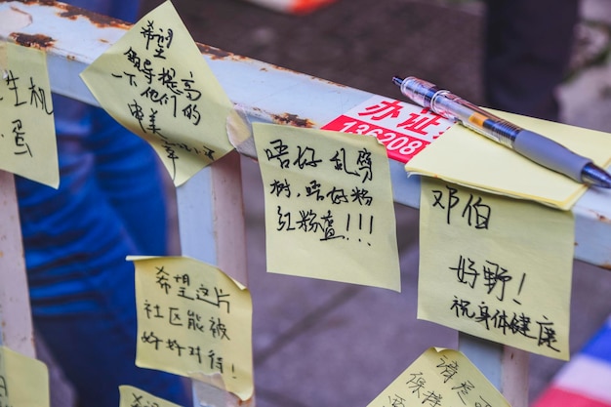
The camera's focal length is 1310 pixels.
> Could you tell me the width of the yellow sticky note at pixel (x=496, y=266) (cm)? Number only.
8.0
> How wide does the transparent pen barrel measure (cm)? Number only.
1.2
